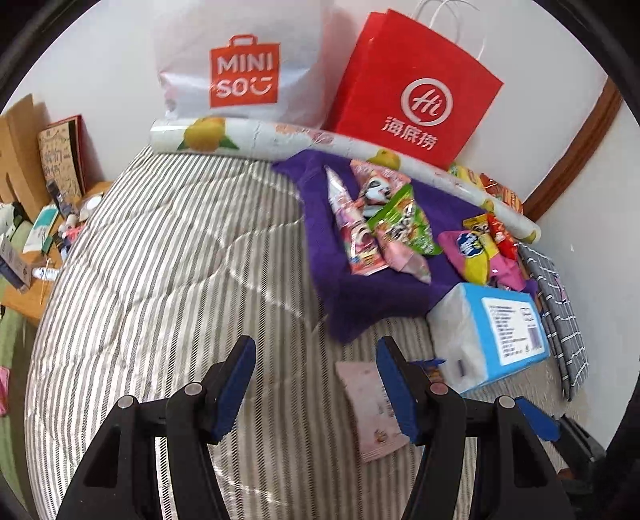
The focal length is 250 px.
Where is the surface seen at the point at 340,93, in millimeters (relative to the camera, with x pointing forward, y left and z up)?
(325, -42, 308)

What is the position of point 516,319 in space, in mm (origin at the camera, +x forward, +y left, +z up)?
(182, -201, -41)

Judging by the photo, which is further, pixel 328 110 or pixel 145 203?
pixel 328 110

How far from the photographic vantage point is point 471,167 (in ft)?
1.59

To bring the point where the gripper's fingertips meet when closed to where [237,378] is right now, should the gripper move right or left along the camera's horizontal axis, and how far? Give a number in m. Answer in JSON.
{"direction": "left", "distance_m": 0.030}

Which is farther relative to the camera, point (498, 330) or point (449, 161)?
point (449, 161)

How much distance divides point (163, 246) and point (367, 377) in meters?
0.20

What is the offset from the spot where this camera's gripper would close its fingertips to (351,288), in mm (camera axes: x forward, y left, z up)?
(43, -26, 27)

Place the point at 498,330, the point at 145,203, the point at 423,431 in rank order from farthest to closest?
the point at 145,203 → the point at 498,330 → the point at 423,431

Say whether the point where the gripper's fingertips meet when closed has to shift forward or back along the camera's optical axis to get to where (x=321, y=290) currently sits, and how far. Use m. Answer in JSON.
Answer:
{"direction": "forward", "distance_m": 0.044}

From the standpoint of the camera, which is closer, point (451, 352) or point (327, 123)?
point (451, 352)

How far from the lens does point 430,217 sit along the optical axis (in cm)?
34.1

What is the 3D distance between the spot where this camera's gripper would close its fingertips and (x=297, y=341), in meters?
0.05

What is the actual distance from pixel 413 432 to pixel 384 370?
4.0cm

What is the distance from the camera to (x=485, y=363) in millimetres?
145

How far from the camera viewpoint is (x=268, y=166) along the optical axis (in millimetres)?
306

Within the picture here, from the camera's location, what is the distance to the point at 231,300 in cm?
18.4

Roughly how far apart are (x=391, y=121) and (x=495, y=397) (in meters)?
0.40

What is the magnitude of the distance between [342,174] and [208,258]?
0.669 ft

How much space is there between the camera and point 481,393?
0.627 ft

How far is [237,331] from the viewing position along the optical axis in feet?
0.56

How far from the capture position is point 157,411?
0.06 metres

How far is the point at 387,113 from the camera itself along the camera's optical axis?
0.986 feet

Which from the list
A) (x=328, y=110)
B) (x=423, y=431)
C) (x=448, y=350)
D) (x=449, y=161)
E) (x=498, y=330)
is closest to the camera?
(x=423, y=431)

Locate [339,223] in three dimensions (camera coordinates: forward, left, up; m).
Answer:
(0.235, -0.024, 0.053)

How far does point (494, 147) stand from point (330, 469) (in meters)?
0.70

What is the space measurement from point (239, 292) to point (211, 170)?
182mm
